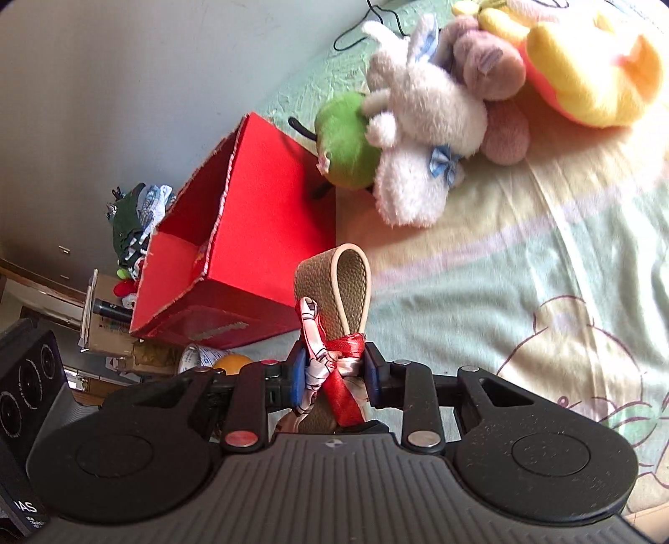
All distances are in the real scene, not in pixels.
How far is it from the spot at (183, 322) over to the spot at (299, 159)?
Approx. 218 millimeters
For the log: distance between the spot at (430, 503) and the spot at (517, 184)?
Approx. 235 millimeters
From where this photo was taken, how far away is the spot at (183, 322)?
Approx. 304 millimeters
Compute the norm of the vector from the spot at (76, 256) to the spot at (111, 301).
Approx. 748 millimeters
